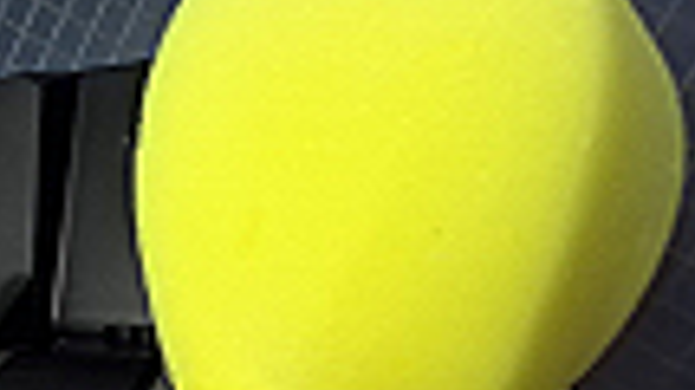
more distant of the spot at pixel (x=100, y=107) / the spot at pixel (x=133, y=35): the spot at pixel (x=133, y=35)
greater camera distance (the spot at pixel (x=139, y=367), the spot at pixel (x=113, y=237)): the spot at pixel (x=113, y=237)
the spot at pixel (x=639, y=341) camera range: 655 mm
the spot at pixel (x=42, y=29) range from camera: 805 mm
